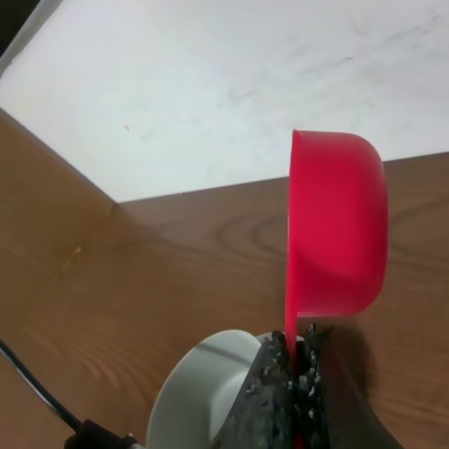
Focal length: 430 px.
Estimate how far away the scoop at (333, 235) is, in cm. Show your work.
Physical span ≈ 2.1 cm
Endpoints: (288, 234), (387, 238)
Span in the image = √((387 − 288)² + (238 − 234)²) = 99 px
Distance from the camera = focal length × physical span / span in the image = 430 × 2.1 / 99 = 9.1 cm
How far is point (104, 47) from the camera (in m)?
0.58
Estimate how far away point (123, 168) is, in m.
0.87
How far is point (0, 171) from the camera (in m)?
0.89
